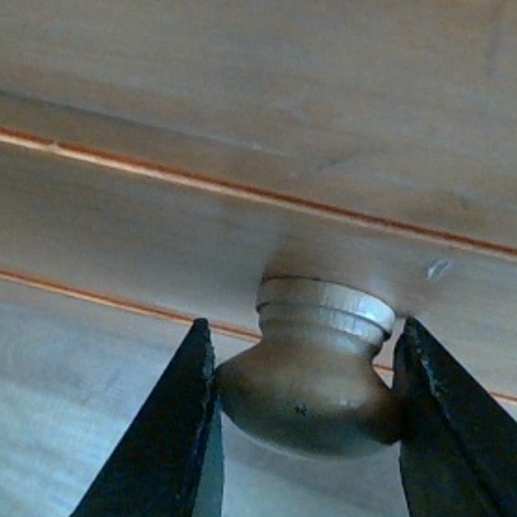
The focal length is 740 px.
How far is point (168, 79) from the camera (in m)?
0.07
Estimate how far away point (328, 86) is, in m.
0.06
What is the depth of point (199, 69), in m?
0.06
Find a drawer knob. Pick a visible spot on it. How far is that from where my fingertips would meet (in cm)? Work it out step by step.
Where the fingertips would meet: pixel (288, 338), depth: about 10.0 cm
Drawer knob: pixel (307, 384), depth: about 8.2 cm
Ahead = object depth - fingertip depth = 8.2 - 10.0 = -1.8 cm
Right of the fingertips: about 0.1 cm
Down from the fingertips: about 0.1 cm
Straight-line distance = sqrt(ahead^2 + right^2 + down^2) = sqrt((-1.8)^2 + 0.1^2 + 0.1^2) = 1.8 cm
